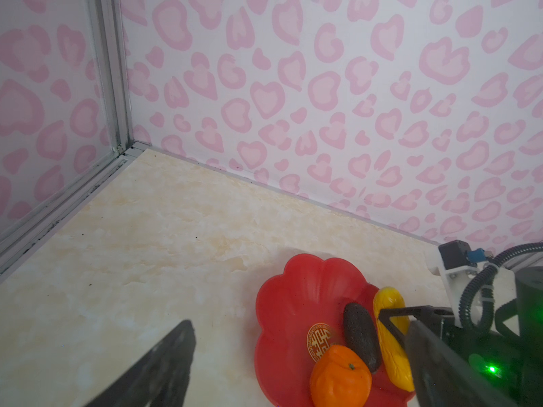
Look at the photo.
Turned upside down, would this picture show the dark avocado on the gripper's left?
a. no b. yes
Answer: b. yes
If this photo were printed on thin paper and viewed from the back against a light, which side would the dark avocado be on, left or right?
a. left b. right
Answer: a. left
